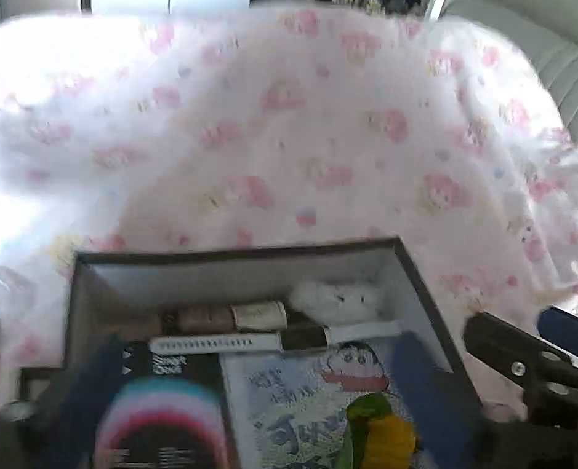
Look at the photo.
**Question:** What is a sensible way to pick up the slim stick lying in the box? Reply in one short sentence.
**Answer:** Grip it gently across its narrow width near the middle and lift it straight up.

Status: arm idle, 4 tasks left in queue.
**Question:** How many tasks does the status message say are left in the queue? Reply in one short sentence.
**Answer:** There are 4 tasks left in the queue.

**Question:** Give me the range from the camera to the pink-patterned quilt located at x=257, y=140. Answer in centimeters.
**Answer:** 61 centimeters

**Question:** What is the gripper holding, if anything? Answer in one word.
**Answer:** Nothing

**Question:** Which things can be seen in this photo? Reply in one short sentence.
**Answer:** There is an open box on pink-patterned white fabric, holding a white fluffy item, a slim white stick with a black band, a dark item with a rainbow-like arc, a cartoon picture and a yellow and green object.

